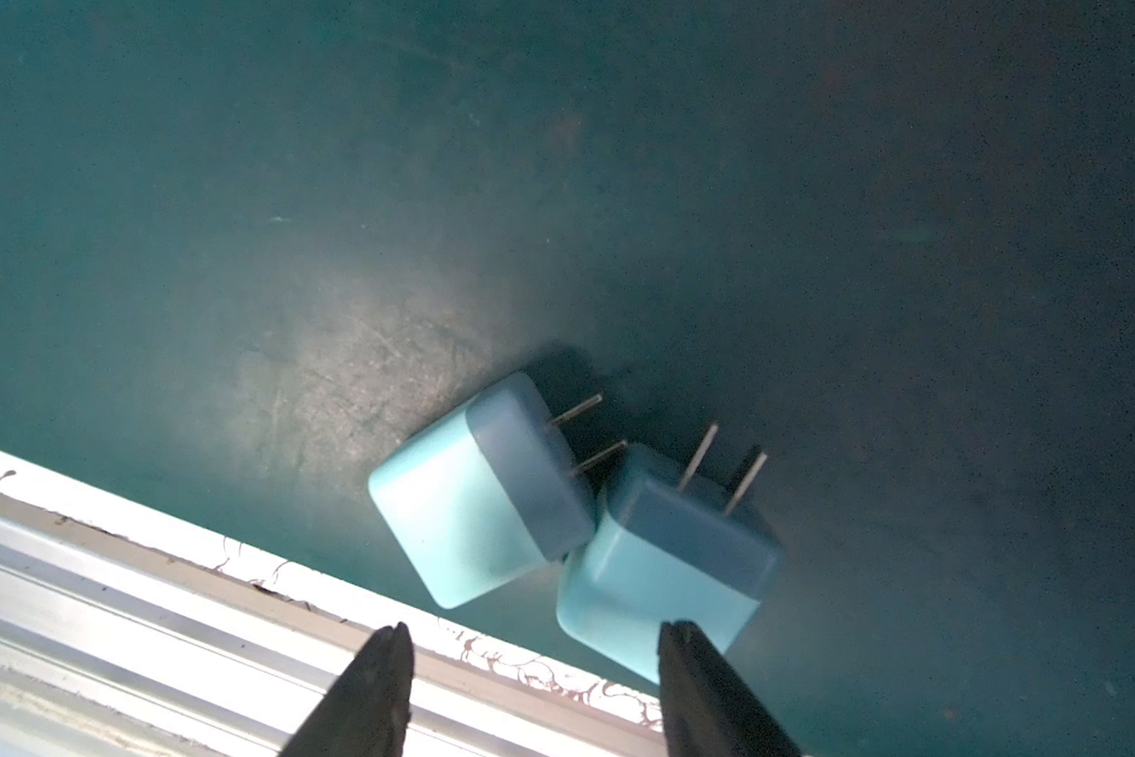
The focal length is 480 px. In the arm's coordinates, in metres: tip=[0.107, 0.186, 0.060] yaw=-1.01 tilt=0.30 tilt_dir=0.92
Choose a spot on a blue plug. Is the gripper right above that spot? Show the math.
Blue plug: pixel (662, 576)
Going straight down, the gripper lands at: (554, 582)
Gap right in the picture ≈ 0.027 m
Gap up in the picture ≈ 0.007 m
Picture right, in the arm's axes = (cos(yaw), sin(yaw)) = (cos(-1.01), sin(-1.01)) = (0.532, -0.847)
Picture up, in the arm's axes = (-sin(yaw), cos(yaw)) = (0.847, 0.532)
Move = gap right * picture right + gap up * picture up = 0.027 * (0.532, -0.847) + 0.007 * (0.847, 0.532) = (0.020, -0.019) m
Goal = tip + move = (0.107, 0.186) + (0.020, -0.019) = (0.127, 0.167) m
Distance to move = sqrt(0.020^2 + (-0.019)^2) = 0.028 m
Lined up (within 0.02 m)? 0.028 >= 0.02, so no
